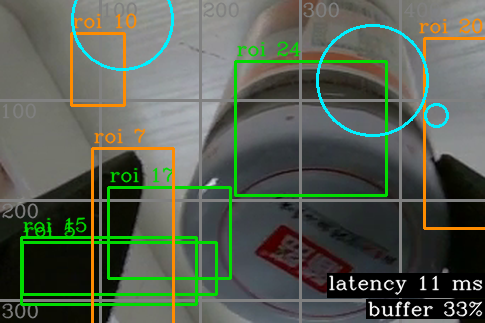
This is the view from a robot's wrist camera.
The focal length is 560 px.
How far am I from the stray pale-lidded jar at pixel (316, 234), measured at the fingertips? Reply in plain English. The stray pale-lidded jar at pixel (316, 234) is located 36 millimeters from the end effector's fingertips.
